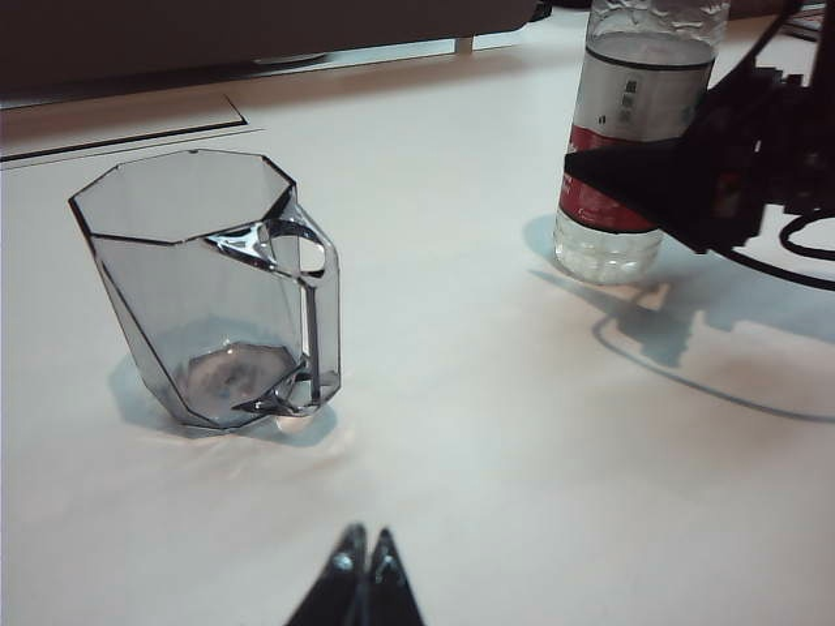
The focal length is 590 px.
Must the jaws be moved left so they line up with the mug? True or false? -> true
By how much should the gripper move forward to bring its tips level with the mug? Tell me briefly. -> 13.4 centimetres in the pointing direction.
